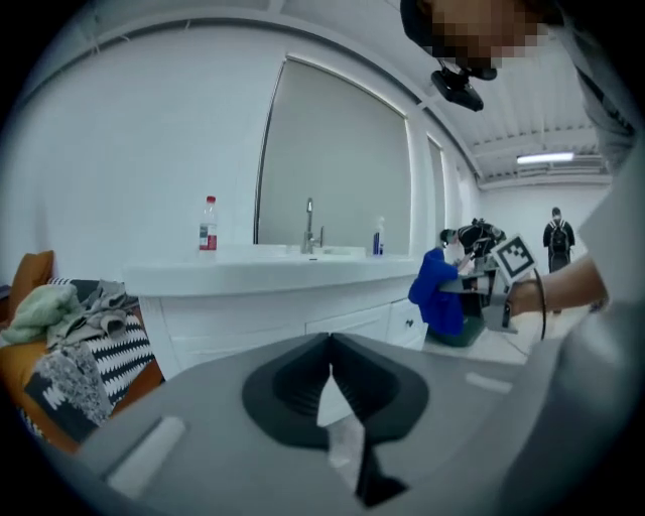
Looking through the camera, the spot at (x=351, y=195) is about 1.100m away.
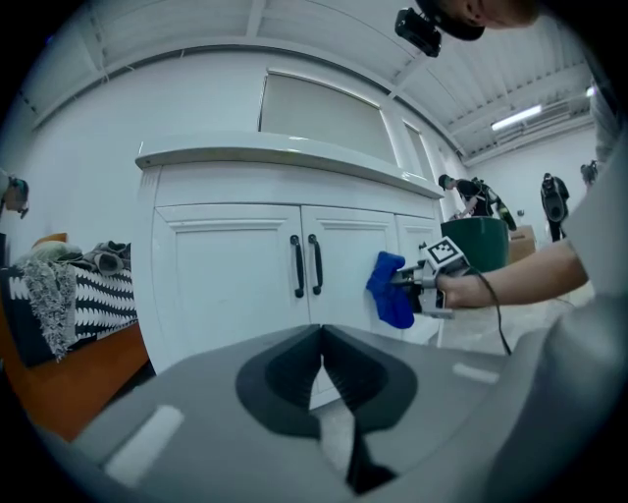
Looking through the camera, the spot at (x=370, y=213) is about 0.373m away.
